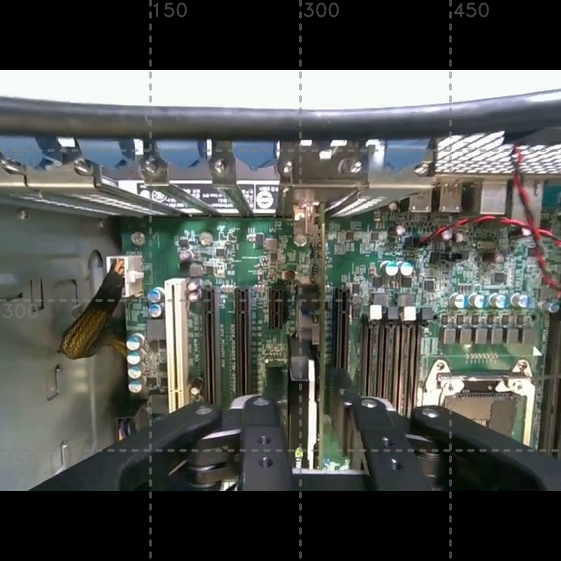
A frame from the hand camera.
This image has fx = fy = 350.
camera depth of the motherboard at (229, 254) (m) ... 0.215
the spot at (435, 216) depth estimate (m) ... 0.214
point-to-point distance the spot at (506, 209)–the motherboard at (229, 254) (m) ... 0.161
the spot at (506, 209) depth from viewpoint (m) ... 0.190
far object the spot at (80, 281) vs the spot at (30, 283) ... spot at (80, 281)
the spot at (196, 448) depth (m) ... 0.094
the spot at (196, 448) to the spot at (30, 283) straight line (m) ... 0.107
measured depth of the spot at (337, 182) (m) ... 0.105
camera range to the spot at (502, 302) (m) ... 0.216
